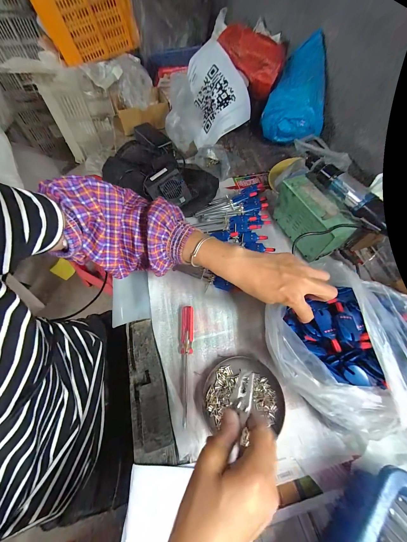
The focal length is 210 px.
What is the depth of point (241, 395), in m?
0.303
